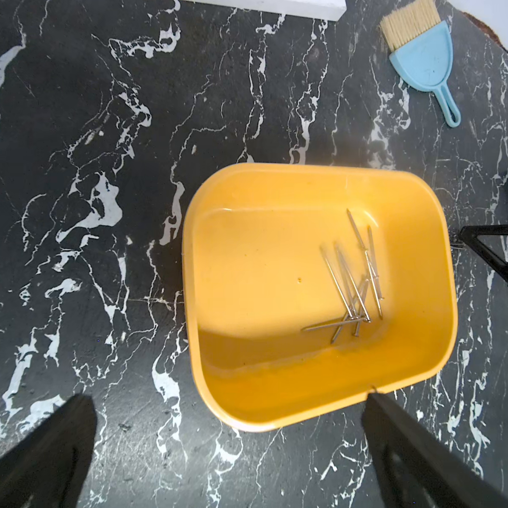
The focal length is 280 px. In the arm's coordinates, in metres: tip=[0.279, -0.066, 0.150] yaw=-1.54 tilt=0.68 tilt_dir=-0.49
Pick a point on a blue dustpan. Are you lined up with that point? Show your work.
Blue dustpan: at (422, 59)
Spot straight below the gripper: (164, 335)
Offset right in the picture: about 0.311 m
Offset up in the picture: about 0.300 m
Picture right, in the arm's axes = (cos(yaw), sin(yaw)) = (cos(-1.54), sin(-1.54)) = (0.031, -1.000)
Picture up, in the arm's axes = (-sin(yaw), cos(yaw)) = (1.000, 0.031)
Move = offset right * picture right + offset up * picture up = 0.311 * (0.031, -1.000) + 0.300 * (1.000, 0.031) = (0.310, -0.302) m
Target = tip + move = (0.279, -0.066) + (0.310, -0.302) = (0.589, -0.368) m
Distance to move = sqrt(0.310^2 + (-0.302)^2) = 0.433 m
Lined up (within 0.02 m)? 0.433 >= 0.02, so no
